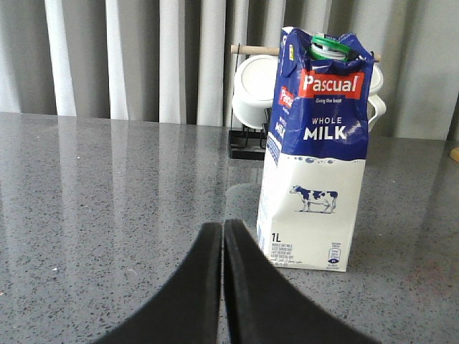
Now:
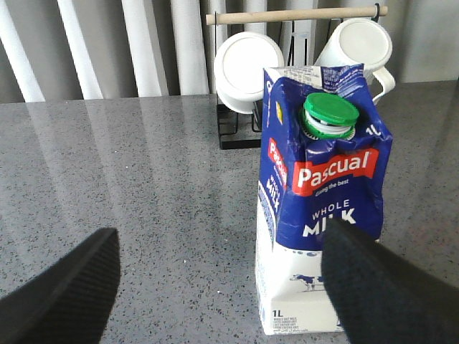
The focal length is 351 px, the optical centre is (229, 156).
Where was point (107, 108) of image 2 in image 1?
[131, 125]
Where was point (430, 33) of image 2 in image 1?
[419, 95]
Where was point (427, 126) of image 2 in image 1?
[416, 164]
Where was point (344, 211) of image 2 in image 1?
[337, 127]
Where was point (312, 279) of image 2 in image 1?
[308, 193]
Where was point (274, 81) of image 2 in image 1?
[289, 32]
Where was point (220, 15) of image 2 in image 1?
[242, 46]
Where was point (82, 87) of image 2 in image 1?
[112, 108]
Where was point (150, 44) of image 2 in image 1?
[178, 77]
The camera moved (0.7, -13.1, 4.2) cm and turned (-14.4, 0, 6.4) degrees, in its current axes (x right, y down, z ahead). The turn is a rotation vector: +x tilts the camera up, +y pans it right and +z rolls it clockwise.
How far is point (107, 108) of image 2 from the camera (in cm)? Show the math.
Match in image 1: (131, 125)
Lens distortion: small
Without the rotation = (131, 125) rotated by (14.4, 0, -6.4) degrees = (118, 44)
Disparity in y = 44 − 108 = -64 px
Pixels from centre = 44 − 156 = -112 px
Depth = (focal length × move down − pixels from centre × move ahead) ÷ disparity = (351 × (-13.1) − (-112) × 4.2) ÷ (-64) = (-4598.1 − (-470.4)) ÷ (-64) = -4127.7 ÷ (-64) = 64.5 cm
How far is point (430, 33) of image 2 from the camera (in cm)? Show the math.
Match in image 1: (419, 95)
Lens distortion: small
Without the rotation = (419, 95) rotated by (14.4, 0, -6.4) degrees = (422, -26)
Disparity in y = -26 − 33 = -59 px
Pixels from centre = -26 − 156 = -182 px
Depth = (focal length × move down − pixels from centre × move ahead) ÷ disparity = (351 × (-13.1) − (-182) × 4.2) ÷ (-59) = (-4598.1 − (-764.4)) ÷ (-59) = -3833.7 ÷ (-59) = 65.0 cm
